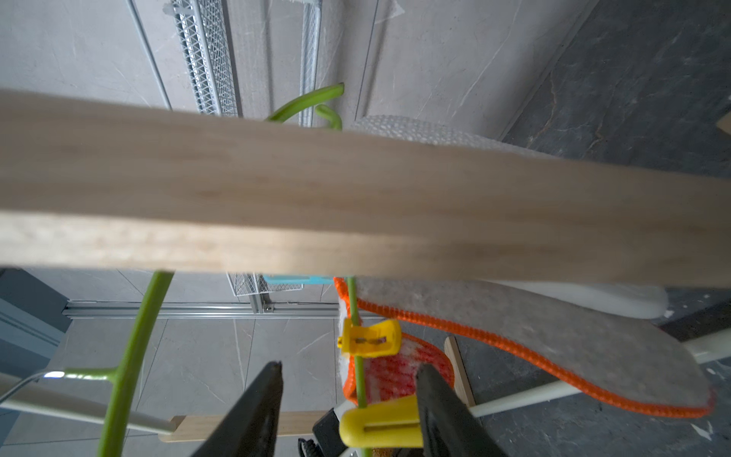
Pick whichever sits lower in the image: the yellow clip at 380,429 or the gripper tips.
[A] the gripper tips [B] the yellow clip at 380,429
[B] the yellow clip at 380,429
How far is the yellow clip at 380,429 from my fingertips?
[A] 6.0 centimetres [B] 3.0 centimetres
[B] 3.0 centimetres
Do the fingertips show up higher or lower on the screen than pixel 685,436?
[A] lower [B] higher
[B] higher
